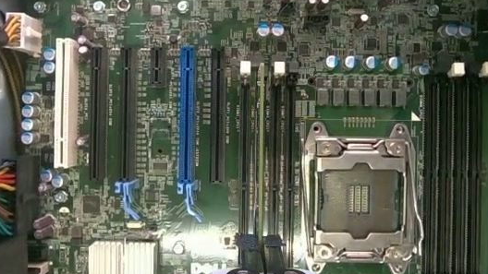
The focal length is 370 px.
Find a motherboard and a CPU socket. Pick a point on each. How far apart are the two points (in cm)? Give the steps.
Motherboard: pixel (201, 120), depth: about 24.9 cm
CPU socket: pixel (359, 210), depth: about 24.4 cm
Offset across the image: about 12.3 cm
Depth offset = 24.9 - 24.4 = 0.5 cm
Distance = sqrt(offset across the image^2 + depth offset^2) = sqrt(12.3^2 + 0.5^2) = 12.3 cm
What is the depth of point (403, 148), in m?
0.241
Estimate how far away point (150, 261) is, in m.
0.242
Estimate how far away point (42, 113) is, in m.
0.251
